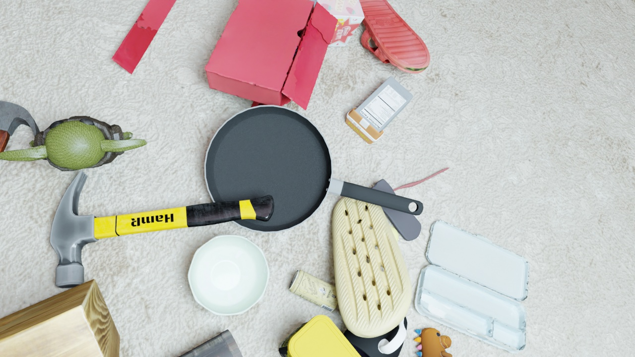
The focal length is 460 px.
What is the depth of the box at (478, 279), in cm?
80.9
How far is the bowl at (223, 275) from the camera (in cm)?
68.4
